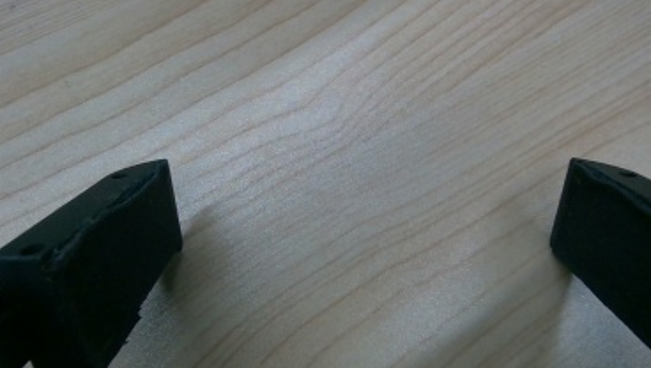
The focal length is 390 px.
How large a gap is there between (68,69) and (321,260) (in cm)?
9.8

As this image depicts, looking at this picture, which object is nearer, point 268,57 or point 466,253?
point 466,253

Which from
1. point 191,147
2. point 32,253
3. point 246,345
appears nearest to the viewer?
point 32,253

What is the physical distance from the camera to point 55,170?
107mm

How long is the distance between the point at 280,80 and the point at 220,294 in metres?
0.064

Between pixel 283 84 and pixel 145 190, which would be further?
pixel 283 84

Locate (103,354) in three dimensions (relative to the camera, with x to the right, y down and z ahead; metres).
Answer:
(-0.035, 0.027, 0.062)

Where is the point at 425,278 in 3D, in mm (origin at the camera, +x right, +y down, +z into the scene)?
(25, 23, 93)

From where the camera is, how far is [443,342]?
3.45 inches

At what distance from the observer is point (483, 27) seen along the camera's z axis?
0.404 feet

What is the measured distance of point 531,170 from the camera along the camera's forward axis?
0.340 feet

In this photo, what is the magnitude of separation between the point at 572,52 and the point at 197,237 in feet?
0.415

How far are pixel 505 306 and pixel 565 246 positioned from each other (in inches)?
0.78

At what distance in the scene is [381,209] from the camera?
10.1 centimetres

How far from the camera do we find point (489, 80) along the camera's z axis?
0.378 ft

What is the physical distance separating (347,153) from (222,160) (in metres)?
0.035

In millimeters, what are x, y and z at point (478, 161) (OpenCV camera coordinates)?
(43, -6, 105)

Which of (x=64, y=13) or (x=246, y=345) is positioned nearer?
(x=246, y=345)

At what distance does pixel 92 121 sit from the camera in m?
0.113

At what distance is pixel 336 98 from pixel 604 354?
3.67 inches

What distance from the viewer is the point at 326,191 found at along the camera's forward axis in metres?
0.103

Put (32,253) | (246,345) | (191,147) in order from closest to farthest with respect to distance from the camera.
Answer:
(32,253), (246,345), (191,147)

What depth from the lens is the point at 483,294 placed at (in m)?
0.091
